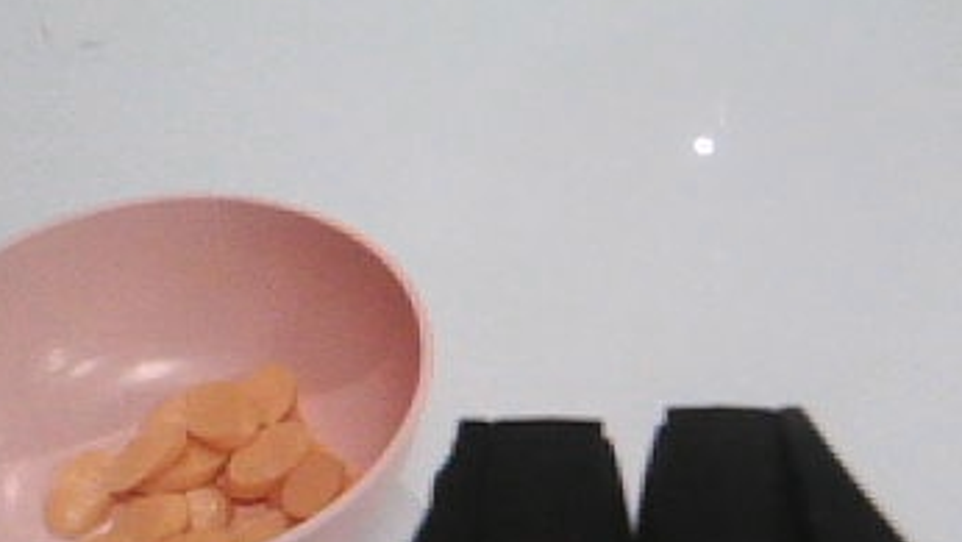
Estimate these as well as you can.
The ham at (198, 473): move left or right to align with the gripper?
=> right
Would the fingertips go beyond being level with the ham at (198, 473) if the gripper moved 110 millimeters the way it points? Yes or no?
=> no
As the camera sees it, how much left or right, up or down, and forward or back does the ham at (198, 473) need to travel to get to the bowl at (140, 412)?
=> left by 21 millimeters, up by 13 millimeters and forward by 16 millimeters
